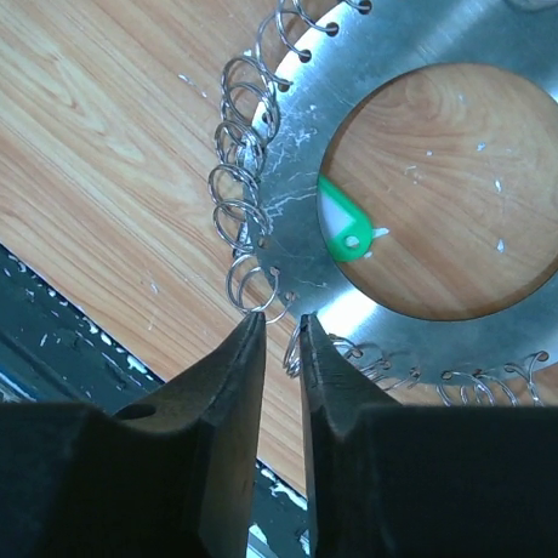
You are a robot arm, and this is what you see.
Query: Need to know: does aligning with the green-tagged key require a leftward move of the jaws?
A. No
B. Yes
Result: A.
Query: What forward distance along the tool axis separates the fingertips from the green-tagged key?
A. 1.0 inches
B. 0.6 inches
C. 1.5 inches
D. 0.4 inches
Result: C.
